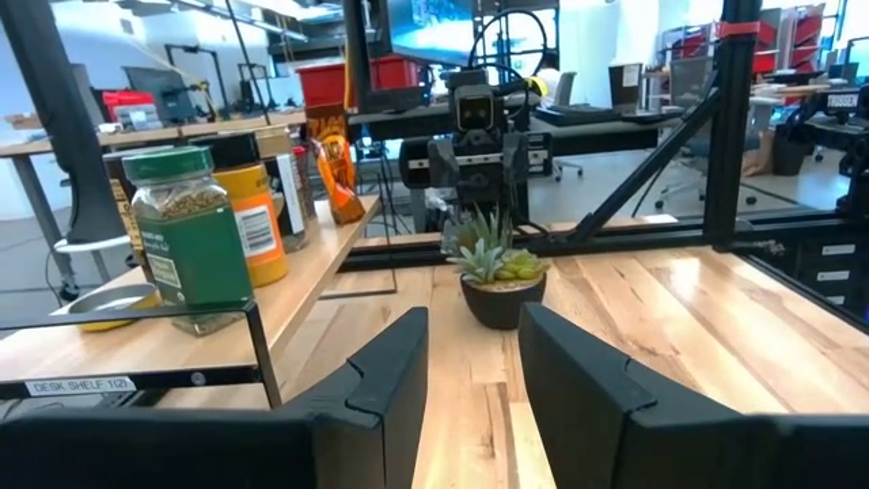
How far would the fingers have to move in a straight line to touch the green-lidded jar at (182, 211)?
Around 8.1 inches
